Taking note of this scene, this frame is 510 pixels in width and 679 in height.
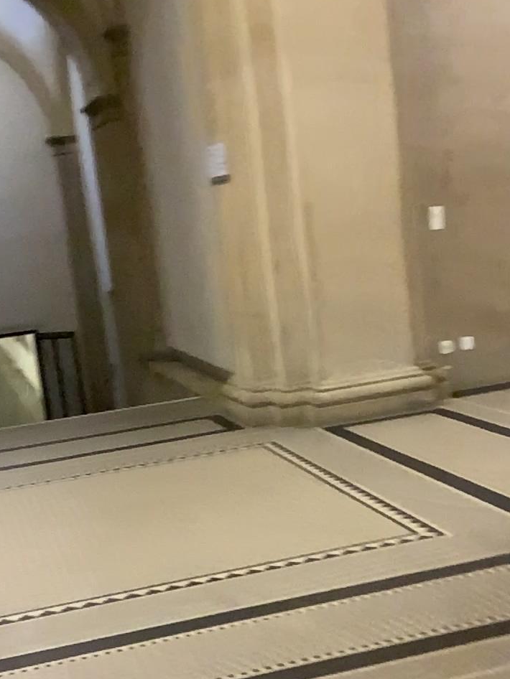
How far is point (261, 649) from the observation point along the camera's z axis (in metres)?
3.59

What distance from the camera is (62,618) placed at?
13.4ft

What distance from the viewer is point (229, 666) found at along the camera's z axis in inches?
137

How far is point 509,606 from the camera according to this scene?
12.1 feet
